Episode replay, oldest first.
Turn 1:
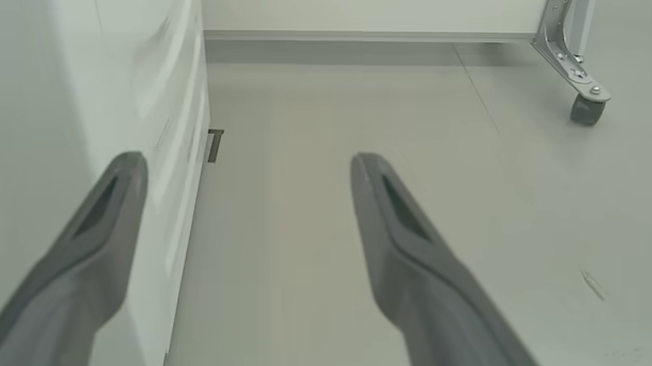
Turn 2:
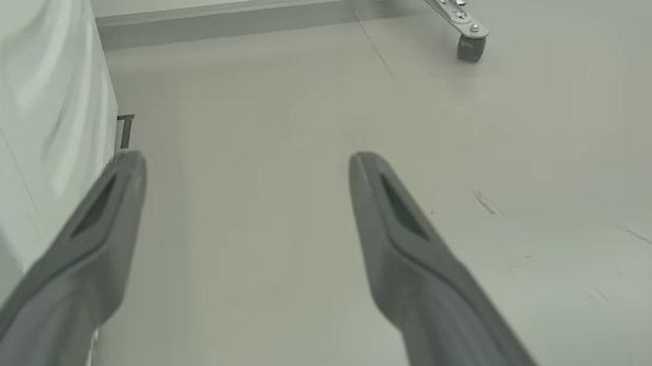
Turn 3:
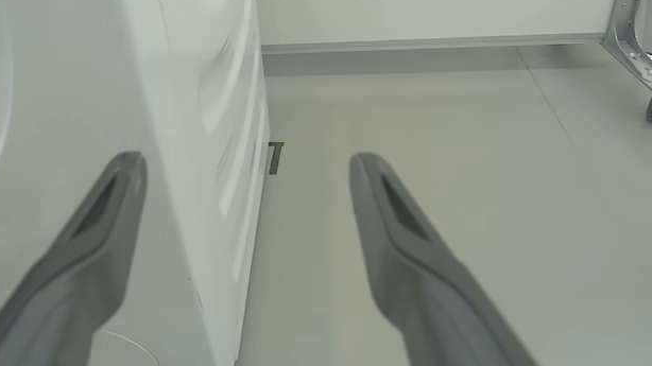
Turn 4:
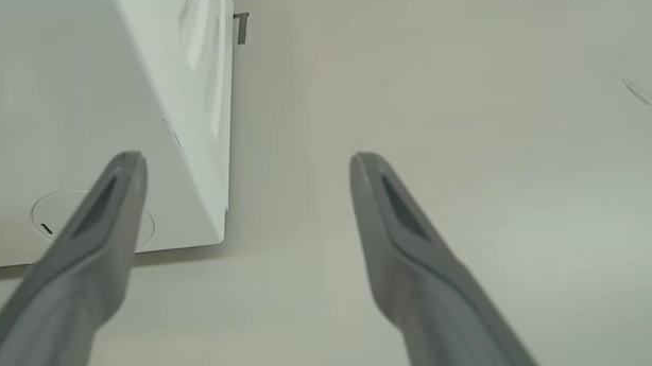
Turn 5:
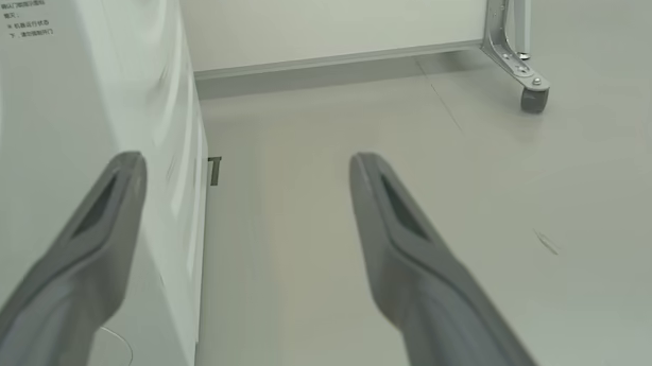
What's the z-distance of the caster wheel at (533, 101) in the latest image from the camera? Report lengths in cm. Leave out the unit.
103.7
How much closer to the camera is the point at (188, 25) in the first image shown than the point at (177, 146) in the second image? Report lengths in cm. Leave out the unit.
17.4
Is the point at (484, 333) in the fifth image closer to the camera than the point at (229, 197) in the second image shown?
yes
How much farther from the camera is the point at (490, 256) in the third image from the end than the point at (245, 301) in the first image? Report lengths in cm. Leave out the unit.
9.5
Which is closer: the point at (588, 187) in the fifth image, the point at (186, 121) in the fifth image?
point at (186, 121) in the fifth image
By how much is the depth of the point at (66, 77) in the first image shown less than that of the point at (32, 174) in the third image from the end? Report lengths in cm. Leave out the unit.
6.4
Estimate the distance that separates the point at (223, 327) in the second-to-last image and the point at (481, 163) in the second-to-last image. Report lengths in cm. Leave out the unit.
32.7
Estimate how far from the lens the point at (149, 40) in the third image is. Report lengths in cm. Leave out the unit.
28.4
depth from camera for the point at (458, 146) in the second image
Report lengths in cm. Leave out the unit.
78.8
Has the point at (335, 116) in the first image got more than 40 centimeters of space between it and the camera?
yes
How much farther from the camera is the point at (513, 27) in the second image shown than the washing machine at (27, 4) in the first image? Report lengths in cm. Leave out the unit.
86.0
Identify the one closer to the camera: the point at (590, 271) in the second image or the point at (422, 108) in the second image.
point at (590, 271) in the second image
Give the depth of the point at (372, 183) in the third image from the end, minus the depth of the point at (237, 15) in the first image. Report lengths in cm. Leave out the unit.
-83.1
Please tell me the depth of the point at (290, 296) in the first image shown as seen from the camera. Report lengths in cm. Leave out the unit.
61.2
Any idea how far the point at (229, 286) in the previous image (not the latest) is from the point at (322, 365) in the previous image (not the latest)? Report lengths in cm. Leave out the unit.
12.1
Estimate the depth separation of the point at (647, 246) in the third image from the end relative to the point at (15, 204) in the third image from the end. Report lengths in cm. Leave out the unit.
37.2
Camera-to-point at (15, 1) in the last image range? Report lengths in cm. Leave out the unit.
30.2
